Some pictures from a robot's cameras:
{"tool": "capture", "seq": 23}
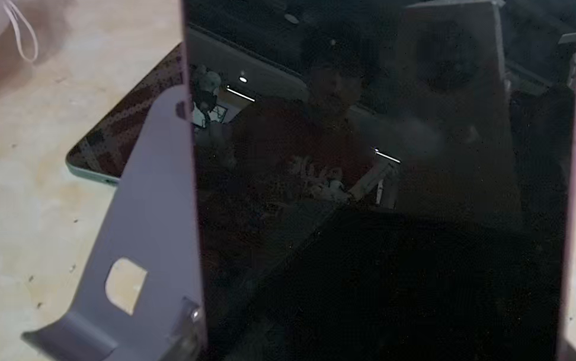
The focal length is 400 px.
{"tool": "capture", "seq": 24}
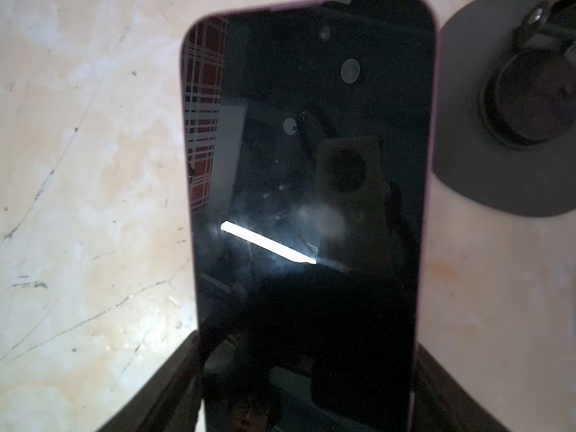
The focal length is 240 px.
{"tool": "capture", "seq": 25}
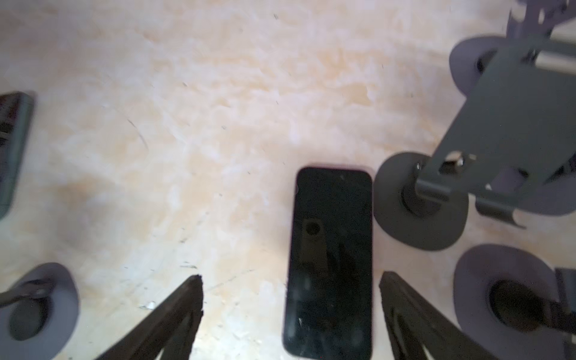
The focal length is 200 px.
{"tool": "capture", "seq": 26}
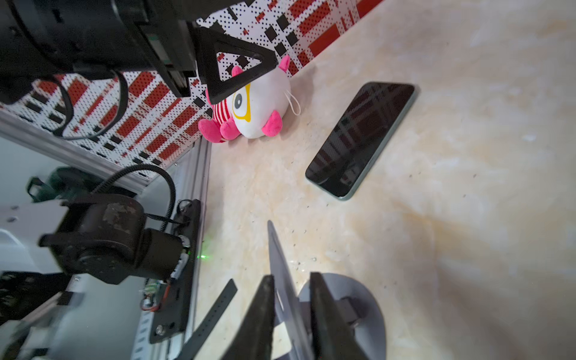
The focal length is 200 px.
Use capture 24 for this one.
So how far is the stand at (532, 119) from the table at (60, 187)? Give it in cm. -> 19.8
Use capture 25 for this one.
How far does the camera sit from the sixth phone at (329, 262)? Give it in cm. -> 17.6
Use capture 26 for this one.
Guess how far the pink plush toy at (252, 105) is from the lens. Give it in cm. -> 30.6
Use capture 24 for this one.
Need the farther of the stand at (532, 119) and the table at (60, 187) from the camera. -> table
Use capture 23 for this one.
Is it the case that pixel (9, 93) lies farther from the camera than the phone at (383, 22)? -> Yes
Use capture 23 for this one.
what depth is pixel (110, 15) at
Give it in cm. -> 39.9
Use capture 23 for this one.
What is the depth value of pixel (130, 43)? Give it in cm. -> 36.8
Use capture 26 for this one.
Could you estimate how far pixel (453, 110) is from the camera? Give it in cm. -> 19.8
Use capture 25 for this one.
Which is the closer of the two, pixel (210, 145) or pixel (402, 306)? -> pixel (402, 306)
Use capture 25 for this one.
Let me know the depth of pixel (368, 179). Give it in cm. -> 19.1
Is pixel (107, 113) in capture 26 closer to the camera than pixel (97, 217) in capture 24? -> No
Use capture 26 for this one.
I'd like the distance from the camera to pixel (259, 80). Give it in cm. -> 30.6
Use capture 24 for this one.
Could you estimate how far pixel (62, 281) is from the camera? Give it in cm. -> 11.2
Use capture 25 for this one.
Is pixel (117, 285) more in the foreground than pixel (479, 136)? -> No
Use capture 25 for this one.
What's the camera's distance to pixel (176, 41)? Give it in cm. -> 25.9
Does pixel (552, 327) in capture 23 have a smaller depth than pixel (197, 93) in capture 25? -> Yes
